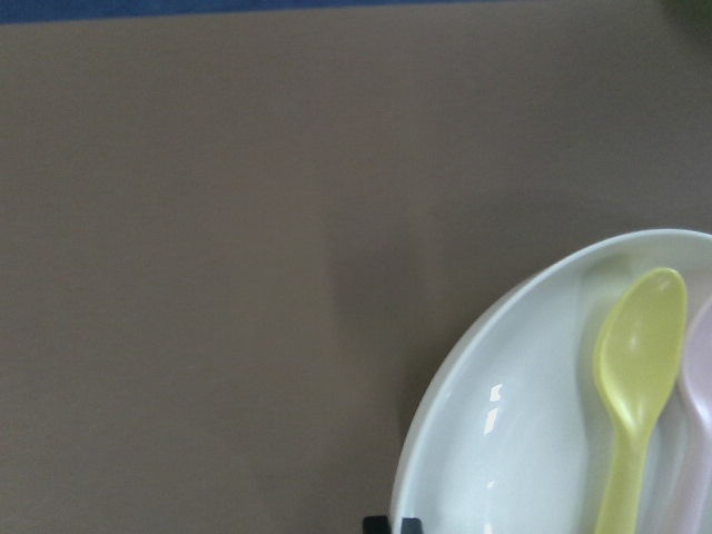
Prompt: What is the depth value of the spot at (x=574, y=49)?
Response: Around 193 mm.

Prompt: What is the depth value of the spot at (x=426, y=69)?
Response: Around 180 mm.

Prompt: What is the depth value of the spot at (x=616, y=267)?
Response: Around 181 mm.

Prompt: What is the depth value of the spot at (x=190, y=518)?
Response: Around 176 mm.

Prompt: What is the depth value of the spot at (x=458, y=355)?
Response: Around 167 mm.

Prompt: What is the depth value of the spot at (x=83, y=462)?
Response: Around 168 mm.

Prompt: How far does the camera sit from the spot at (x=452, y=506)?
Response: Close to 170 mm.

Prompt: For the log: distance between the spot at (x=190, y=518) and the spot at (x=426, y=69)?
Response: They're about 175 mm apart.

